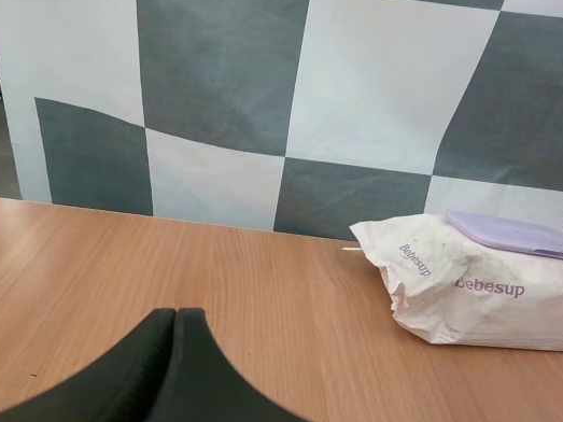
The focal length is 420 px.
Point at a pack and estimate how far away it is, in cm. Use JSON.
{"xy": [475, 294], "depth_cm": 30.9}
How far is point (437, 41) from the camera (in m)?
0.36
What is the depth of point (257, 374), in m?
0.29
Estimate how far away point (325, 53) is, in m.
0.39
